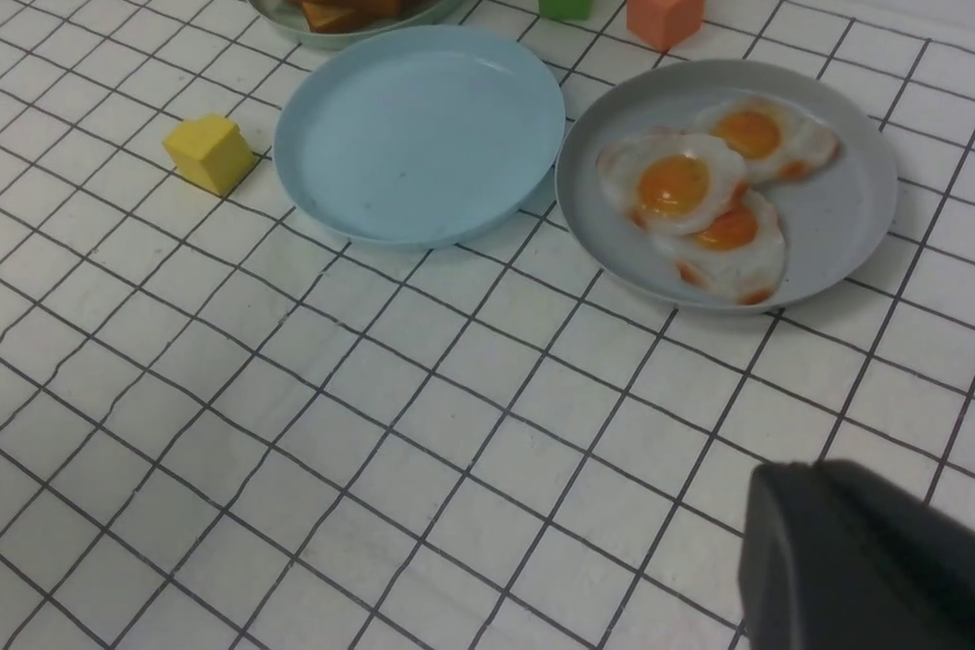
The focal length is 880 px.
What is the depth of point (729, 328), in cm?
46.7
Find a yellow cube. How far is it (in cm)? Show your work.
Pixel: (204, 144)
Edge pixels: (182, 122), (239, 180)
Span in the image = √((239 - 182)² + (180 - 122)²) = 81 px
Real span ≈ 5.0 cm
Depth = focal length · real span / span in the image = 880 · 5.0 / 81 = 54.3 cm
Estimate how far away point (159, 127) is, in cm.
61.5
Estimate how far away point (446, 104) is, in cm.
58.3
